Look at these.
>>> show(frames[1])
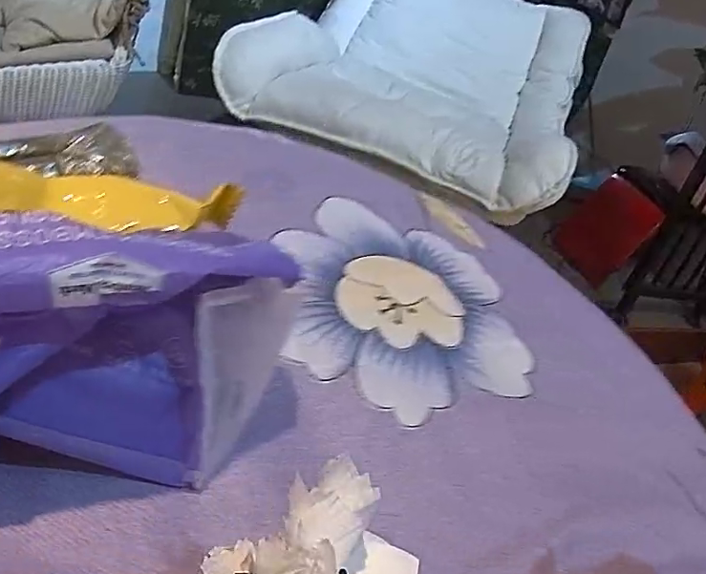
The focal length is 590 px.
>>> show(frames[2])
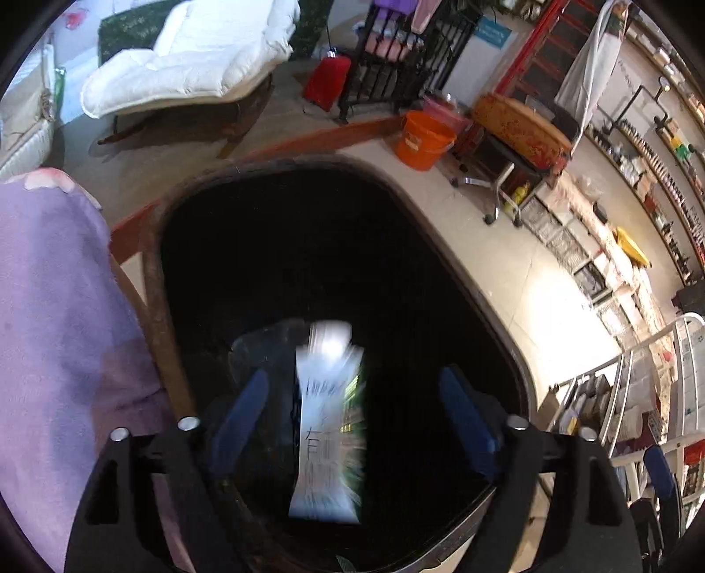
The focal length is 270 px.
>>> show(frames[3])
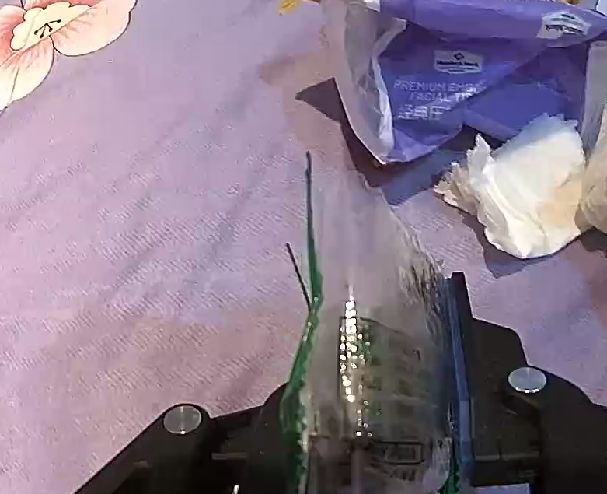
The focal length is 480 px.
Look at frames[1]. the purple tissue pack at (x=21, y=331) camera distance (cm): 13.0
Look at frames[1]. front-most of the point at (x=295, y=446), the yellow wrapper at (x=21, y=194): yellow wrapper at (x=21, y=194)
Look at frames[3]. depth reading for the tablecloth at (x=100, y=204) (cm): 20.3
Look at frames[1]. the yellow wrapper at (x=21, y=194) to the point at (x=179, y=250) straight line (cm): 6.0
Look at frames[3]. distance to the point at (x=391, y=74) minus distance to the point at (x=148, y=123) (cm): -5.5
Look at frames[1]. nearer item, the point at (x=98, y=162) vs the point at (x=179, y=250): point at (x=179, y=250)
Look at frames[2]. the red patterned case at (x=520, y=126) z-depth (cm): 87.9
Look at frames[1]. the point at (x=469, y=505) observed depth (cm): 20.1
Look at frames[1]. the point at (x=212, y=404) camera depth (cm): 16.8
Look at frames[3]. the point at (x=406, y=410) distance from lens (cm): 7.7
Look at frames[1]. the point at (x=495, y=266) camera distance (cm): 33.7
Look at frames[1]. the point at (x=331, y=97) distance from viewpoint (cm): 115.2
